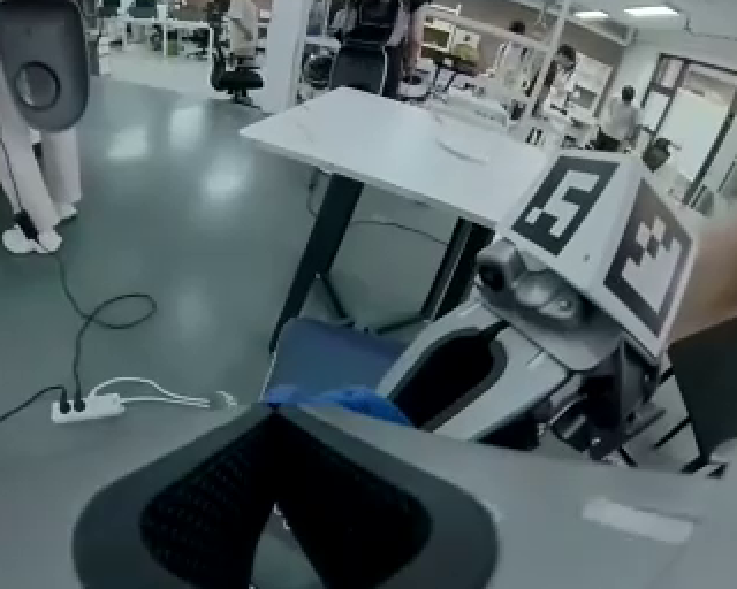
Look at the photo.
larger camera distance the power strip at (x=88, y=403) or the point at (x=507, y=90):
The point at (x=507, y=90)
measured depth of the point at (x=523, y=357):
17.5 cm
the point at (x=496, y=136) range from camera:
102.8 cm
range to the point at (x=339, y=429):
9.3 cm
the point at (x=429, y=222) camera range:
210.2 cm
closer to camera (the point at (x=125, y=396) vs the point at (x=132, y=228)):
The point at (x=125, y=396)
